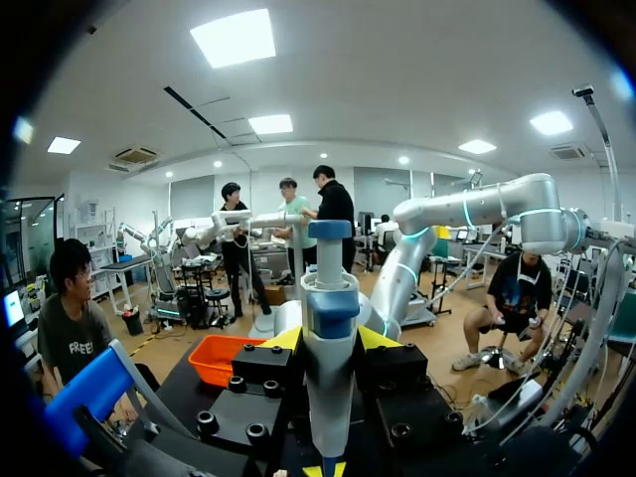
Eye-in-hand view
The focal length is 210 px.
[INFO] lens-to-surface at (470, 292) distance: 9.7 ft
[INFO] lens-to-surface at (336, 100) distance: 6.9 ft
[INFO] lens-to-surface at (189, 161) distance: 11.1 ft
